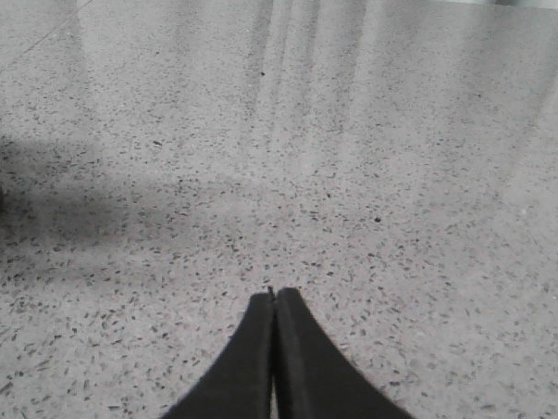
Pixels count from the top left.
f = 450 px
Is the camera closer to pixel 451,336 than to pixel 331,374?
No
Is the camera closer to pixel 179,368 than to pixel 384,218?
Yes
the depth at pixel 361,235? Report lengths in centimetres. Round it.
~21 centimeters
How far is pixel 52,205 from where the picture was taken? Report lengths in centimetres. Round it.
~21 centimeters
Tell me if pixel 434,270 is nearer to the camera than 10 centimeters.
No
